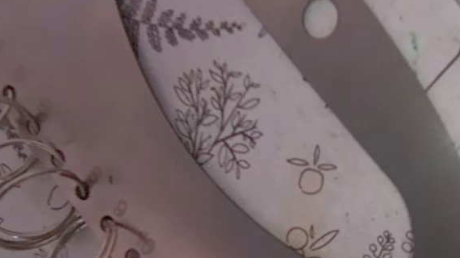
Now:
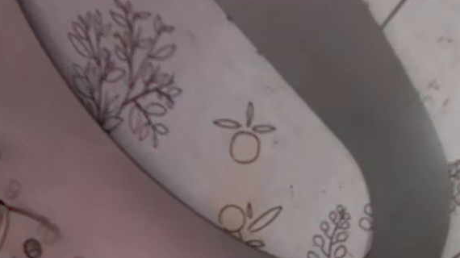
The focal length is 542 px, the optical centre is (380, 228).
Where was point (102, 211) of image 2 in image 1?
[192, 229]
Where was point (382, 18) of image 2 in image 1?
[426, 84]
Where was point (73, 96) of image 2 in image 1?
[174, 135]
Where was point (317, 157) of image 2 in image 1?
[369, 191]
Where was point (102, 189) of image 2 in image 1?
[193, 211]
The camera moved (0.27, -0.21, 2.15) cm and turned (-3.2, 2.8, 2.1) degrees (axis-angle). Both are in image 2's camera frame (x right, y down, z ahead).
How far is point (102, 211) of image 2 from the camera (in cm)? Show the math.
Match in image 1: (192, 229)
Lens distortion: small
With the camera's turn undone = (192, 229) rotated by (3.2, -2.8, -2.1) degrees = (161, 206)
Disparity in x = 161 − 102 = 59 px
Pixels from centre = 161 − 380 = -219 px
Depth = (focal length × move right − pixels from centre × move ahead) ÷ disparity = (542 × 0.27 − (-219) × 2.15) ÷ 59 = (146.34 − (-470.85)) ÷ 59 = 617.19 ÷ 59 = 10.5 cm
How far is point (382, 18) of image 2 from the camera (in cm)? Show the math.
Match in image 1: (426, 84)
Lens distortion: small, but non-square pixels can throw off triangulation
Depth ≈ 8.9 cm
